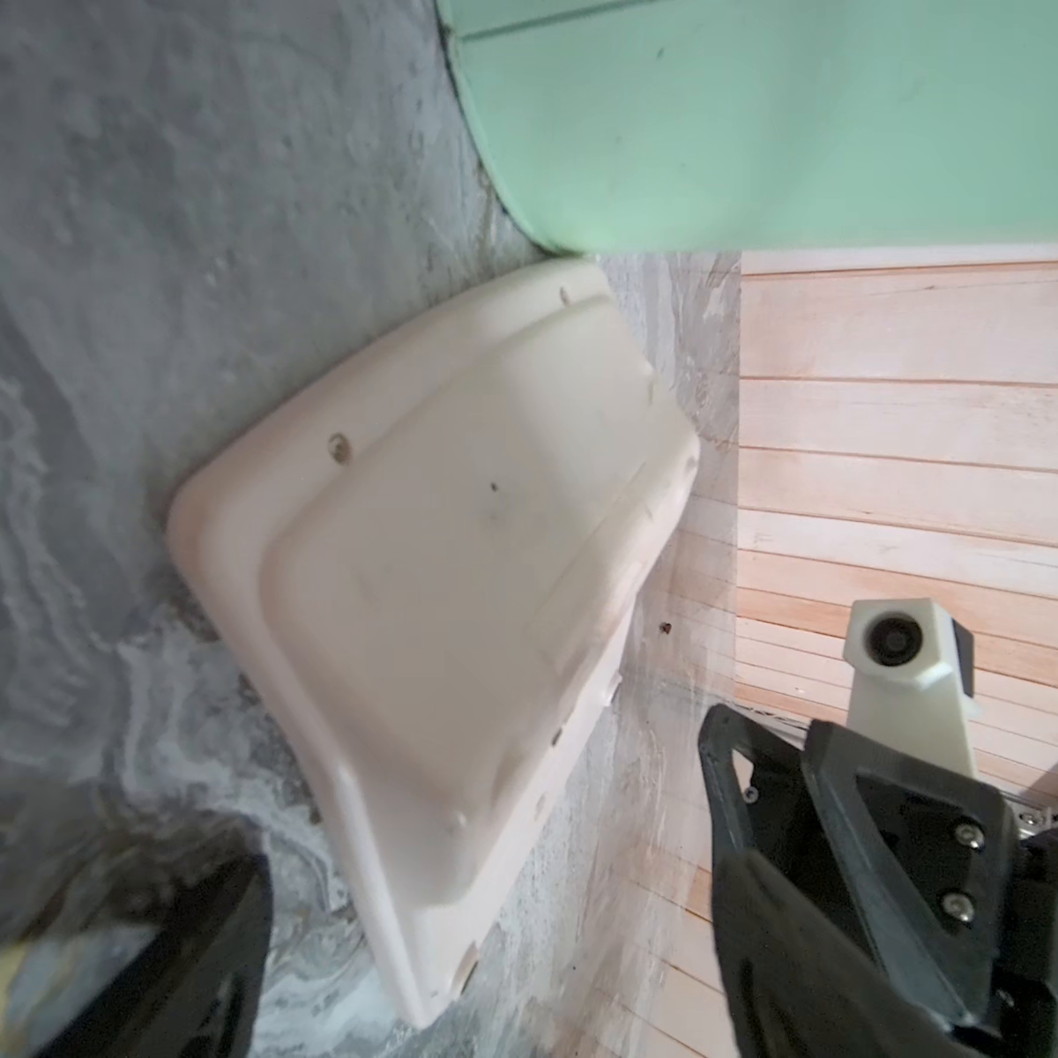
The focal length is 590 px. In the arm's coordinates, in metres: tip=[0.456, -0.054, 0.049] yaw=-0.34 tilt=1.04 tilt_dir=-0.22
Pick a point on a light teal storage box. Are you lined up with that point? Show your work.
Light teal storage box: pixel (667, 122)
Where the gripper would land, going straight down: (340, 797)
Gap right in the picture ≈ 0.041 m
Gap up in the picture ≈ 0.105 m
Picture right, in the arm's axes = (cos(yaw), sin(yaw)) = (cos(-0.34), sin(-0.34)) = (0.943, -0.333)
Picture up, in the arm's axes = (-sin(yaw), cos(yaw)) = (0.333, 0.943)
Move = gap right × picture right + gap up × picture up = 0.041 × (0.943, -0.333) + 0.105 × (0.333, 0.943) = (0.074, 0.085) m
Target = tip + move = (0.456, -0.054) + (0.074, 0.085) = (0.530, 0.031) m
Length of the move = √(0.074² + 0.085²) = 0.113 m
Lined up (within 0.02 m)? 0.113 ≥ 0.02, so no
